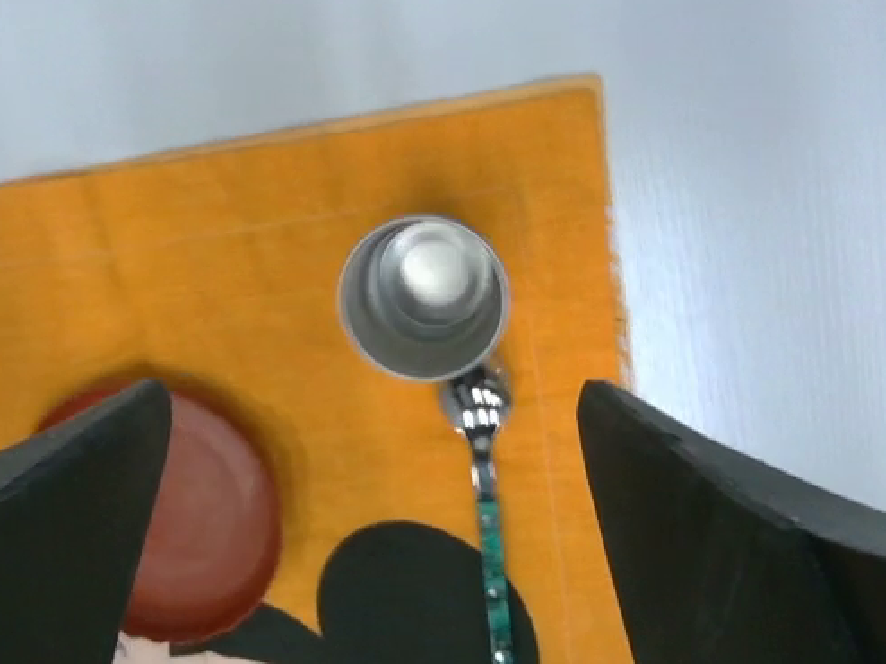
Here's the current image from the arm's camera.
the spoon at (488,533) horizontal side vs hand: Right.
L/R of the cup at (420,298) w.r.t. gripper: Right.
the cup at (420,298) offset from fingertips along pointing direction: 0.165 metres.
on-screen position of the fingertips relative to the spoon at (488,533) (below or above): Above.
